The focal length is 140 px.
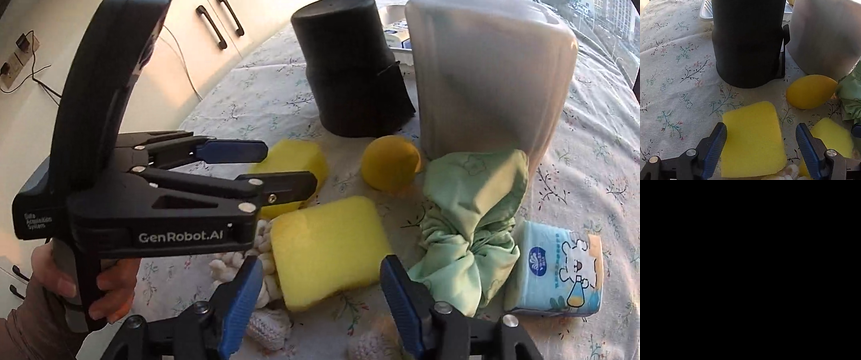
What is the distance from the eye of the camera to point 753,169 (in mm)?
102

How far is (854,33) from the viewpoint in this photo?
10.7cm

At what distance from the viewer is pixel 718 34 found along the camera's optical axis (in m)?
0.12

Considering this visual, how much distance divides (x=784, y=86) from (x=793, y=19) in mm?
91

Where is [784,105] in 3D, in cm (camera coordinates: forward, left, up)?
(16.1, -4.0, -1.9)

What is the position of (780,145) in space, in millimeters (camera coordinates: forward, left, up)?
(109, -25, -47)

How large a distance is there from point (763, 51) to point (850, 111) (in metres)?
0.12

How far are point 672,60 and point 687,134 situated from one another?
12.2cm

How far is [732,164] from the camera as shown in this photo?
108mm

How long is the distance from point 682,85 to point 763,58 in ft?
0.38

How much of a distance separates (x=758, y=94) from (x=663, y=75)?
147mm

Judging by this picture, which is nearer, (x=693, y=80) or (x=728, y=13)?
(x=728, y=13)

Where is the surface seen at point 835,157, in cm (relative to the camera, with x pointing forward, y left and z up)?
(6.4, -5.1, -4.1)

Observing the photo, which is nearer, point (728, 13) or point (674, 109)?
point (728, 13)

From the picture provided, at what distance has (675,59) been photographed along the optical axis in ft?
0.64

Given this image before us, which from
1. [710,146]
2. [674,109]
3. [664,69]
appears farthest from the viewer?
[664,69]

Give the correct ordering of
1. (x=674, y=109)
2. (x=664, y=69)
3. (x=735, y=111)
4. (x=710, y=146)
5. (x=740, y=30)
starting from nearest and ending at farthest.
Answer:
(x=710, y=146) → (x=740, y=30) → (x=735, y=111) → (x=674, y=109) → (x=664, y=69)

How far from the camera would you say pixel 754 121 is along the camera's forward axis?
0.12m

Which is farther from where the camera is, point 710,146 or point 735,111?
point 735,111

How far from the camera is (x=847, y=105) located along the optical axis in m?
0.13

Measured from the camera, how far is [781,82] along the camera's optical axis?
17.7cm

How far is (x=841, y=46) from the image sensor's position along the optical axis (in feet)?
0.41

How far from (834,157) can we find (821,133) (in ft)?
0.17
